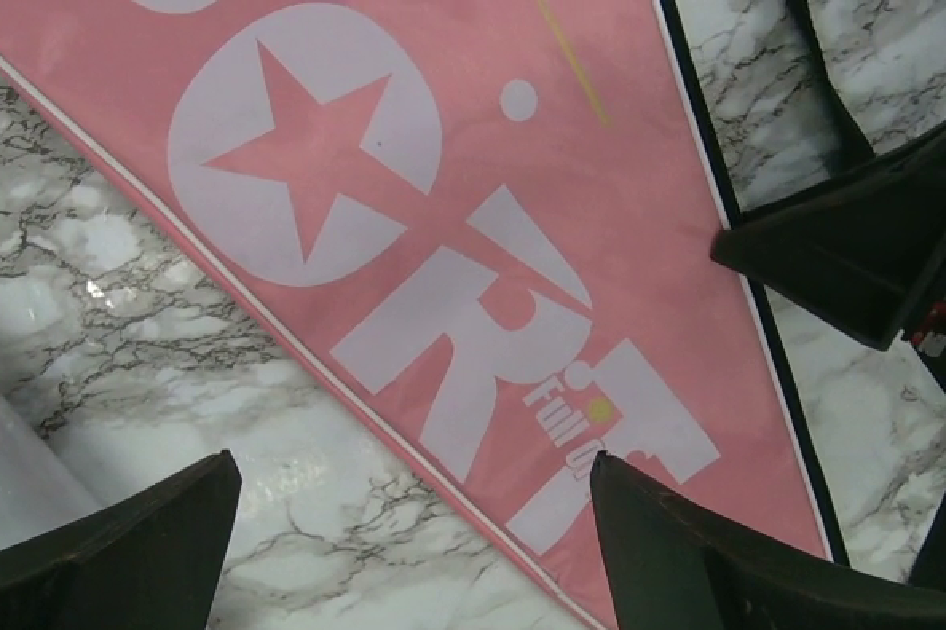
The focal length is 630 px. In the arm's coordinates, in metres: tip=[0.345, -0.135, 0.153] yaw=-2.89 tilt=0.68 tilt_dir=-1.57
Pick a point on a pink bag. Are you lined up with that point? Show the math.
Pink bag: pixel (455, 198)
Spot straight below the gripper: (367, 367)
Error right in the picture ≈ 0.038 m
Error up in the picture ≈ 0.071 m
Picture right, in the arm's axes = (cos(yaw), sin(yaw)) = (cos(-2.89), sin(-2.89)) = (-0.969, -0.249)
Picture up, in the arm's axes = (-sin(yaw), cos(yaw)) = (0.249, -0.969)
Move = error right · picture right + error up · picture up = 0.038 · (-0.969, -0.249) + 0.071 · (0.249, -0.969) = (-0.019, -0.078) m
New position = tip + move = (0.345, -0.135) + (-0.019, -0.078) = (0.326, -0.213) m
Distance to move = √((-0.019)² + (-0.078)²) = 0.080 m
Lined up (within 0.02 m)? 0.080 ≥ 0.02, so no
